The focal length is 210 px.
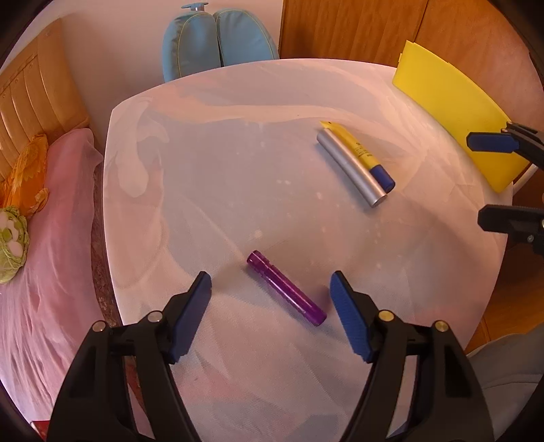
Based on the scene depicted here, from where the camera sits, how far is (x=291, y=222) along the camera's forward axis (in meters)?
0.146

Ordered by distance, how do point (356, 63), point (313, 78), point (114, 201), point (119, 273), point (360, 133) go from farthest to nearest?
point (356, 63), point (313, 78), point (360, 133), point (114, 201), point (119, 273)

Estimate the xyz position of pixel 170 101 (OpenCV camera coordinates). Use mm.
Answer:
(-131, -160, 218)

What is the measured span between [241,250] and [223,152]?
9.2 cm

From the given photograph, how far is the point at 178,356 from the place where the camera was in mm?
60

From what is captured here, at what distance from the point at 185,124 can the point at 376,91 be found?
0.317 metres

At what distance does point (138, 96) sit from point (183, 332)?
336 mm

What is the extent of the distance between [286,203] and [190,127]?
133 mm

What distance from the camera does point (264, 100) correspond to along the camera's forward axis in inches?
8.71

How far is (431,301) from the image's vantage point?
0.120 meters

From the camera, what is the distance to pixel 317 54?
0.715 m

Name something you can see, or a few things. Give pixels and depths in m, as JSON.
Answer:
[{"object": "purple tube", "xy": [285, 287], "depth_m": 0.117}, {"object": "pale marbled tabletop", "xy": [237, 163], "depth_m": 0.168}, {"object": "silver tube", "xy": [352, 169], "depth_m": 0.162}, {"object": "blue cap", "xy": [383, 178], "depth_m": 0.153}]

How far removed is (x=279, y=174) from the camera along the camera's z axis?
0.165 metres

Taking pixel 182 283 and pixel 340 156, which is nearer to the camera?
pixel 182 283

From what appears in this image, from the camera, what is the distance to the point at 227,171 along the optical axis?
0.164 m

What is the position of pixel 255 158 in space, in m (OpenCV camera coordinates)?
(-0.013, -0.055, 0.172)

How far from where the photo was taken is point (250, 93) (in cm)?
22.8

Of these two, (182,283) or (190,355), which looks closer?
(190,355)
